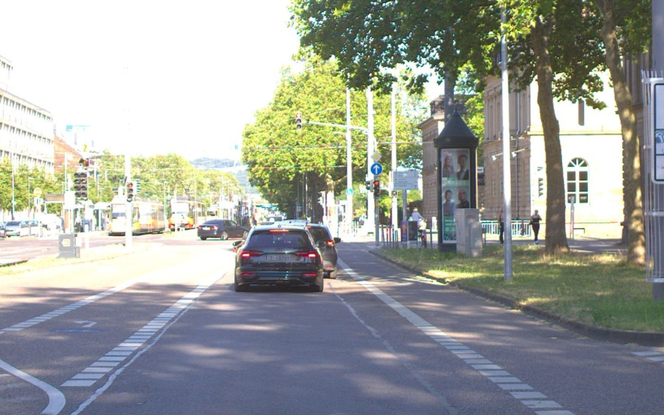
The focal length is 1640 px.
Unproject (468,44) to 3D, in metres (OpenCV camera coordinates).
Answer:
(4.30, -5.10, 51.76)

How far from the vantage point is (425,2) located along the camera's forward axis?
157 ft

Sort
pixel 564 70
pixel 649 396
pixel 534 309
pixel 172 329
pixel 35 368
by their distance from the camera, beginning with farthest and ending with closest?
1. pixel 564 70
2. pixel 534 309
3. pixel 172 329
4. pixel 35 368
5. pixel 649 396

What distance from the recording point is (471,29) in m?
48.8

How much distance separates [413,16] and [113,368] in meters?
29.3

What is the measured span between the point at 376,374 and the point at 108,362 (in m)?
2.97

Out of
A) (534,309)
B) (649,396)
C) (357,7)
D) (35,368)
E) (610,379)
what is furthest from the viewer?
(357,7)

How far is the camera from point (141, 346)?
61.6 ft

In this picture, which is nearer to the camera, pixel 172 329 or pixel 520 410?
pixel 520 410

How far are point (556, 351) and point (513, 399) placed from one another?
18.1 ft

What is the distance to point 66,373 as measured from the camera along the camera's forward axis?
15.2m

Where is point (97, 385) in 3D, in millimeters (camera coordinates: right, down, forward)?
(-1995, 1501, 14004)

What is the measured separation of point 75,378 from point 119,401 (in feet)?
6.95

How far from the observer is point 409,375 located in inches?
592

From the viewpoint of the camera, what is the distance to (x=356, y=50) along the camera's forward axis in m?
49.1

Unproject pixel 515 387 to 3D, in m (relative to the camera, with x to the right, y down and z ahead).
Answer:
(1.53, 1.50, 13.70)

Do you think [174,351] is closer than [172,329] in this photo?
Yes

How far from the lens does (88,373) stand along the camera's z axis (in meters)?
15.2

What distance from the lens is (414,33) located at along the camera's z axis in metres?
50.9

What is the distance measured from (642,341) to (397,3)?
30987 millimetres

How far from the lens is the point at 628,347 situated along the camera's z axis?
19.1 m

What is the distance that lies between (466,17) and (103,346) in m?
30.1

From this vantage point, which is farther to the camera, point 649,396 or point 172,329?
point 172,329
